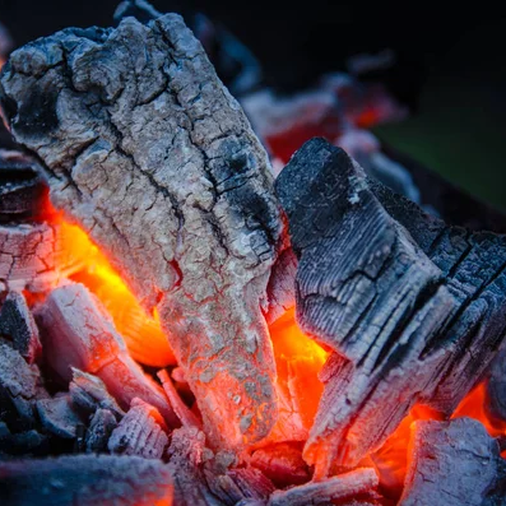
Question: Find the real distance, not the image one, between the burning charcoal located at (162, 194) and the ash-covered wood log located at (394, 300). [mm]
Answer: 68 mm.

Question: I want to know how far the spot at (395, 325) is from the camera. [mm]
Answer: 136 mm.

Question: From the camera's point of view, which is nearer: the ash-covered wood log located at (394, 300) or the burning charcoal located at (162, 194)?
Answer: The ash-covered wood log.

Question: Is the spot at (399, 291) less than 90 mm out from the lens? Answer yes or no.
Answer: No.

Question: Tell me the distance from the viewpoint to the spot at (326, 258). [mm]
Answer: 146 mm.

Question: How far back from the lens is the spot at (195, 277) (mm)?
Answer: 159 mm.

